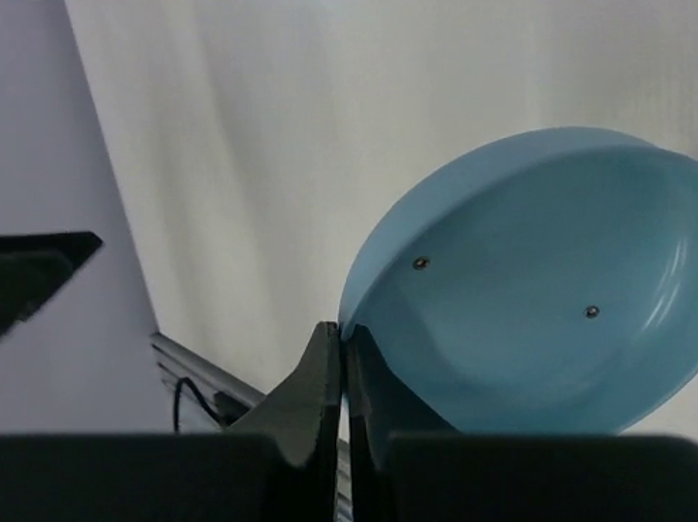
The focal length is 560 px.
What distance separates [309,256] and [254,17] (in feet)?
0.54

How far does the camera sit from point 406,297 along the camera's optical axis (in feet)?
0.48

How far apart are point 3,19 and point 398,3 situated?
57.8 cm

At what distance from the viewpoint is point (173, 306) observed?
677mm

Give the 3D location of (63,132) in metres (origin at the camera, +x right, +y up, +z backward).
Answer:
(-0.355, 0.159, -0.690)

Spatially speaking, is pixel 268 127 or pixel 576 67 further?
pixel 268 127

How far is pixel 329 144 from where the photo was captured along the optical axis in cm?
34.3

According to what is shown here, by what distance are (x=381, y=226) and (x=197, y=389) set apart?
23.80 inches

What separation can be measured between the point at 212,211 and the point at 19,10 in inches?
15.11

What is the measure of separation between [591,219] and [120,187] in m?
0.65

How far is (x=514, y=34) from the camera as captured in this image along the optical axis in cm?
22.7

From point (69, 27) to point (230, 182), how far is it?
0.39 meters

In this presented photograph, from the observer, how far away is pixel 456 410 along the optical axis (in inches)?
6.55

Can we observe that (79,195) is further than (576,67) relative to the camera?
Yes

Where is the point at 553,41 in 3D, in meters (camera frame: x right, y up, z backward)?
(0.079, 0.085, -0.215)

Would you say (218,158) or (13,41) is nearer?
(218,158)

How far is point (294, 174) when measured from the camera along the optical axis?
383 millimetres

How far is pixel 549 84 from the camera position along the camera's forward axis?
22.2 cm

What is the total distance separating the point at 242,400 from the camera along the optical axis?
22.59 inches

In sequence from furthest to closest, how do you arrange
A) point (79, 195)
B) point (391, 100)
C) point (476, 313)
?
point (79, 195)
point (391, 100)
point (476, 313)

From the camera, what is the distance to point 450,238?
0.14 m

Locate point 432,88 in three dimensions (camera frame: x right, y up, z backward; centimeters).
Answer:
(4.0, 8.3, -26.8)

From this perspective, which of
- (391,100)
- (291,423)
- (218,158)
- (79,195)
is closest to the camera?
(291,423)
